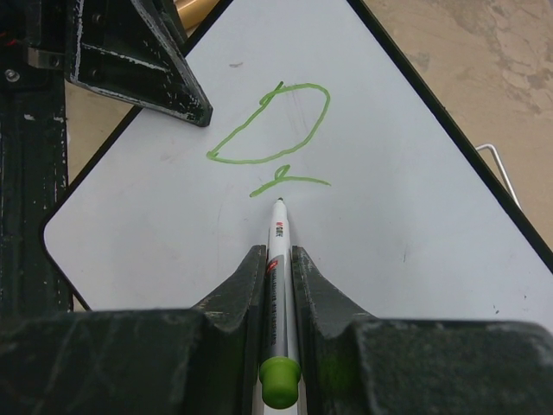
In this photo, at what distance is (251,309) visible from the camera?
0.082 metres

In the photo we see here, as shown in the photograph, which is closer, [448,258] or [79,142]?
[448,258]

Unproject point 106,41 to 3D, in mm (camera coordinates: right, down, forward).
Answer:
(-98, -95, 186)

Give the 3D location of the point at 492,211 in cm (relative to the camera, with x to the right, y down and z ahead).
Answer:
(10.4, -0.1, 16.8)

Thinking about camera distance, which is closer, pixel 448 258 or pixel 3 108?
pixel 448 258

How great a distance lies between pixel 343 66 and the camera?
0.565ft

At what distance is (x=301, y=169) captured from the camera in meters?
0.189

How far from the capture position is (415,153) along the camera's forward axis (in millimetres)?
171

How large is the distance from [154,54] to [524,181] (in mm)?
447

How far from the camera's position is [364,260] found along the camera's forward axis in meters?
0.190

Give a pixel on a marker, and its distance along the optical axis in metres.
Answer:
(278, 228), 0.155 metres

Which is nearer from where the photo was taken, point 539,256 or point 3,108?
point 539,256

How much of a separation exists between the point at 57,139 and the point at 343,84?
0.341 m

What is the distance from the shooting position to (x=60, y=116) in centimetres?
37.7

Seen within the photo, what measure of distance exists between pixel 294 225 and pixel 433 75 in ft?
1.232

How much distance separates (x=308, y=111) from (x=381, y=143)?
4.2 cm

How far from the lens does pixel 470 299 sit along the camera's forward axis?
0.179m

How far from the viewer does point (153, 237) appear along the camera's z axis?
0.748 ft
